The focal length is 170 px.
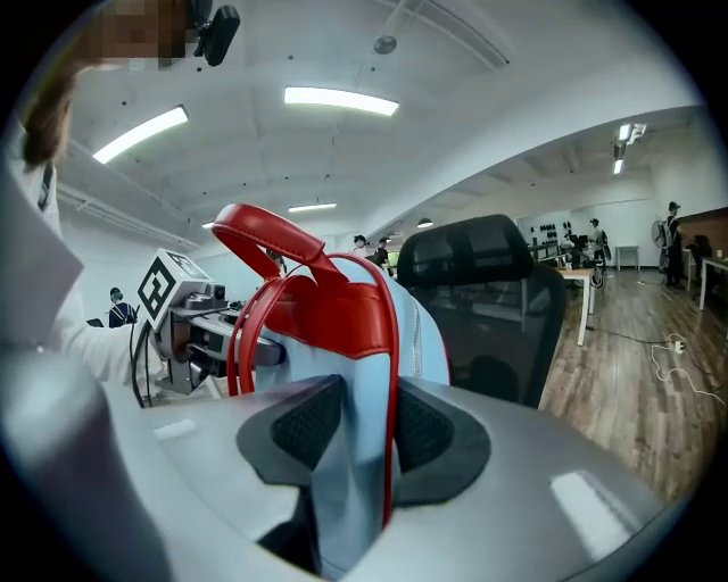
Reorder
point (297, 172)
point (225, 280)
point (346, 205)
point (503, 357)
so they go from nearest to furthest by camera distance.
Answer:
point (503, 357)
point (297, 172)
point (225, 280)
point (346, 205)

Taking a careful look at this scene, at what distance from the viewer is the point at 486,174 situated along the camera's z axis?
6.119 feet

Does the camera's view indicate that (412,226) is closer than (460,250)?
No

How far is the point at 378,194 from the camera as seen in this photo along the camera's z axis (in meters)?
4.332

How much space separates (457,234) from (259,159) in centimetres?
410.5

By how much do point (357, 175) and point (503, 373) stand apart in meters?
5.031

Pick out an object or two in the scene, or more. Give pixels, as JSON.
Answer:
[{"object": "bag", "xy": [423, 331]}]

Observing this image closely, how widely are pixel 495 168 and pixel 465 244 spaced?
2.518 metres

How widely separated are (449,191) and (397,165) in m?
1.485

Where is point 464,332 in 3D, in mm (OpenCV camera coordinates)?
(274, 112, 419)

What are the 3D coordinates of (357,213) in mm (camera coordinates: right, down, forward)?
(-190, -2581, 5361)

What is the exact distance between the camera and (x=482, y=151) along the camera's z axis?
1650 mm

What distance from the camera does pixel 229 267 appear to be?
4181 millimetres

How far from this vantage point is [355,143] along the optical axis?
9.344 feet

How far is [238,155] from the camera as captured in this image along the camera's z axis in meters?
2.304

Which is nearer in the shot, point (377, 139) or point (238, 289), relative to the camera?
point (377, 139)

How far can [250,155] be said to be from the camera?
2.440m

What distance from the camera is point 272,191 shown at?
3910 millimetres
